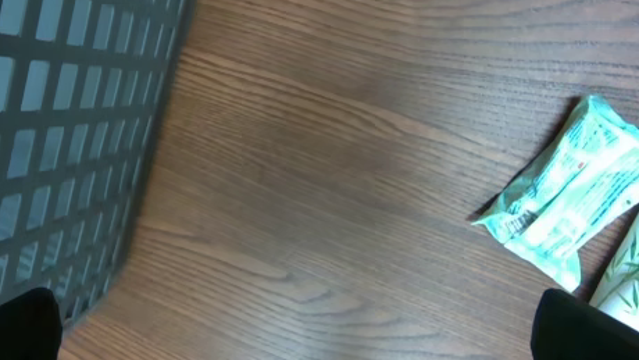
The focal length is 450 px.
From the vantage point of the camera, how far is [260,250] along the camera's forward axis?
0.407m

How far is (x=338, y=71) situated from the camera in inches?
14.52

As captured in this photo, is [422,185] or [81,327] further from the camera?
[81,327]

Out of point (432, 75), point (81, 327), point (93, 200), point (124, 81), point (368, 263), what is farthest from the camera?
point (81, 327)

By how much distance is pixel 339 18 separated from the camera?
36.2cm

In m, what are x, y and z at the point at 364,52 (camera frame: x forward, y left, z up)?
(0.363, -0.036, 0.103)

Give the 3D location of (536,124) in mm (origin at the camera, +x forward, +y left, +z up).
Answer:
(350, -163, 42)

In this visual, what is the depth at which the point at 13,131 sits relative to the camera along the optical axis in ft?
0.685

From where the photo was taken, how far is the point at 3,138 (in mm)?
203

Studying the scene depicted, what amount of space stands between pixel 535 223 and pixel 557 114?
0.275 feet

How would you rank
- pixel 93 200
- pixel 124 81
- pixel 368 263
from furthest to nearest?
pixel 368 263 > pixel 93 200 > pixel 124 81

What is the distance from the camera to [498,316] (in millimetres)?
379

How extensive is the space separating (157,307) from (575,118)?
393 mm

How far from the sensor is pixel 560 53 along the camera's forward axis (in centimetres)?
33.9

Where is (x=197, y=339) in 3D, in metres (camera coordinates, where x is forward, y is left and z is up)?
(0.434, 0.117, -0.153)

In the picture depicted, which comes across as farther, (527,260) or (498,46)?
(527,260)

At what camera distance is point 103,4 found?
0.795 ft

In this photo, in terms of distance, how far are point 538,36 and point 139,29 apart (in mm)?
289

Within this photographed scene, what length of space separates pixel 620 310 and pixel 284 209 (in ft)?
0.831

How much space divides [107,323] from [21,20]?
35.1cm

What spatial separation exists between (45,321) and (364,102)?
0.309 m

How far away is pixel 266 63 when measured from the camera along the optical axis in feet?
1.241
